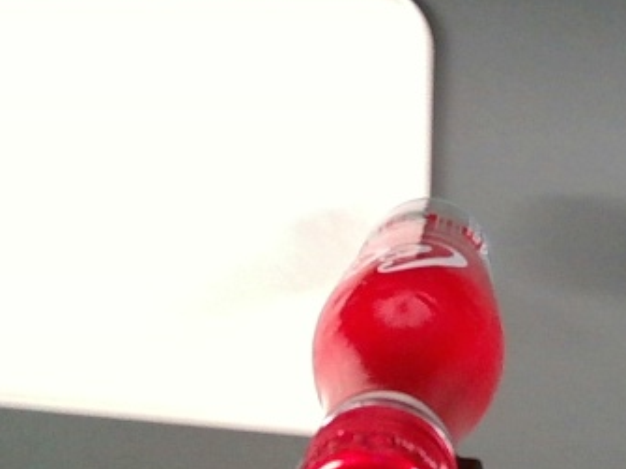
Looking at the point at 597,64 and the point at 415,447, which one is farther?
the point at 597,64

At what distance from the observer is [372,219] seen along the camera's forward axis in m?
0.416

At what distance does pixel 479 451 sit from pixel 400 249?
291mm

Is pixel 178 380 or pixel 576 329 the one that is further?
pixel 178 380

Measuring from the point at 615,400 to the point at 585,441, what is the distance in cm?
3.3

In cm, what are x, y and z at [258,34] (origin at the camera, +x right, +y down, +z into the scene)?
(-2.8, -10.9, 40.6)

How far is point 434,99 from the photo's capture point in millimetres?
391

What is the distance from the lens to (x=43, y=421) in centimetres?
51.5

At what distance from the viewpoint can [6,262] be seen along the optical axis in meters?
0.487

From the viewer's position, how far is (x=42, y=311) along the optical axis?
0.489m

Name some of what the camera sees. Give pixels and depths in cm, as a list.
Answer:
- bottle (408, 329): 16.2 cm

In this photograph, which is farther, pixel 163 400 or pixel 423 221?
pixel 163 400

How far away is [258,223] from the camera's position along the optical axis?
434 millimetres

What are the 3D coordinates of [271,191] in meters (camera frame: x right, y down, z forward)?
(-0.022, -0.025, 0.427)

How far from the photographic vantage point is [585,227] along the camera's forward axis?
1.269ft

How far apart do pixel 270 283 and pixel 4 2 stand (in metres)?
0.218

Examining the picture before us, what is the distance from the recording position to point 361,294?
0.571 feet

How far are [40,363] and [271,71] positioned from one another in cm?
25.1
